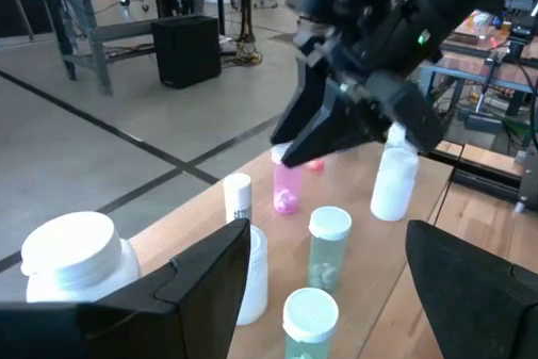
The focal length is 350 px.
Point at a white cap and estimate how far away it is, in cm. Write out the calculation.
Position in the image: (309, 310)
Endpoints: (283, 315), (338, 315)
Apparent size = 338 − 283 = 55 px
True size ≈ 2.6 cm
Depth = focal length × true size / apparent size = 350 × 2.6 / 55 = 16.5 cm
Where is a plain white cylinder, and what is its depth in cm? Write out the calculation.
Position in the image: (394, 180)
Endpoints: (385, 219), (403, 148)
Apparent size = √((403 − 385)² + (219 − 148)²) = 73 px
True size ≈ 6.7 cm
Depth = focal length × true size / apparent size = 350 × 6.7 / 73 = 32.1 cm
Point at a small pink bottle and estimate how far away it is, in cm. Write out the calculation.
Position in the image: (286, 185)
Endpoints: (274, 178), (300, 178)
Apparent size = 300 − 274 = 26 px
True size ≈ 2.3 cm
Depth = focal length × true size / apparent size = 350 × 2.3 / 26 = 31.0 cm
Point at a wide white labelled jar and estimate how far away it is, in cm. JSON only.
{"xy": [80, 262], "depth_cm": 15.5}
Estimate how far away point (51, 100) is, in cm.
292.6
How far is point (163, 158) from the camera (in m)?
2.25
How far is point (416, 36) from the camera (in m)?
0.23
